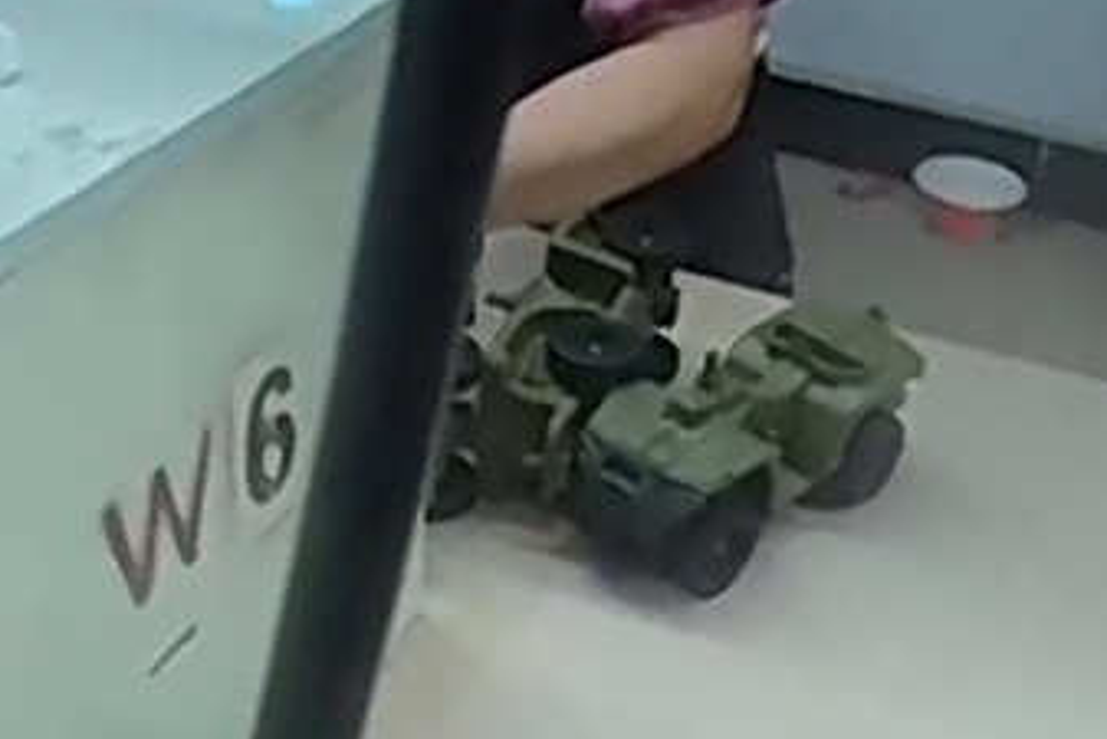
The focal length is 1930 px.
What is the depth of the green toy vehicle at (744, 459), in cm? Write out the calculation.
Edge pixels: (590, 546), (913, 344)
Physical size ≈ 17.9 cm
Apparent size = √((913 - 590)² + (546 - 344)²) = 381 px
Distance from the camera = focal length · physical size / apparent size = 1930 · 17.9 / 381 = 90.7 cm
